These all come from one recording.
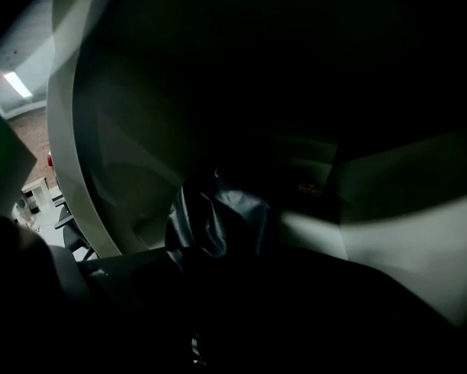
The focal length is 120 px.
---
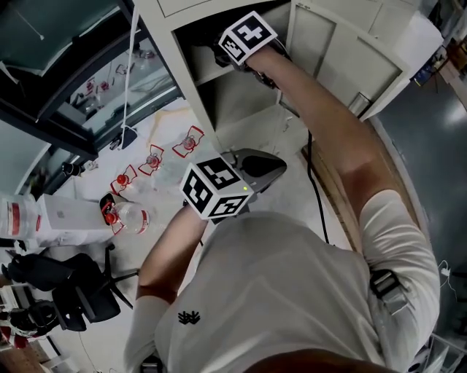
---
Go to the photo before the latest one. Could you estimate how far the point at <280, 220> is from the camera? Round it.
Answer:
Around 8 inches.
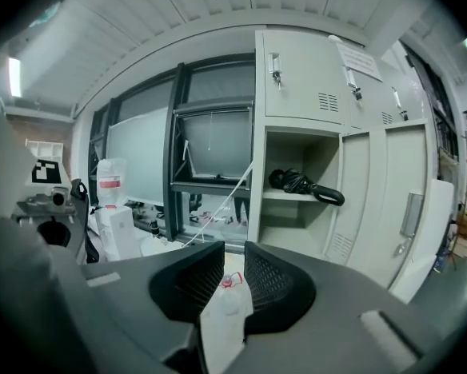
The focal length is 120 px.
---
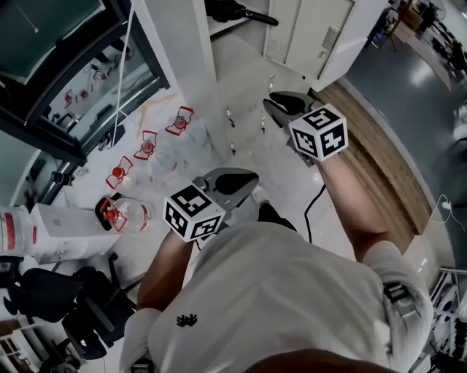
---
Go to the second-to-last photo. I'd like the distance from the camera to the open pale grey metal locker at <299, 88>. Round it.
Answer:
Looks like 11 inches.
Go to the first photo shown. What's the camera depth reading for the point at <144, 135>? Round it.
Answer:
5 inches from the camera.
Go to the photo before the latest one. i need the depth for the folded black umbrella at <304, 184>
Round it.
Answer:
It's about 14 inches away.
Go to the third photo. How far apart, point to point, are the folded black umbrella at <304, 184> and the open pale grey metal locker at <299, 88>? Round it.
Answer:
Roughly 12 inches.
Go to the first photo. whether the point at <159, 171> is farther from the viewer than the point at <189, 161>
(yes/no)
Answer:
no
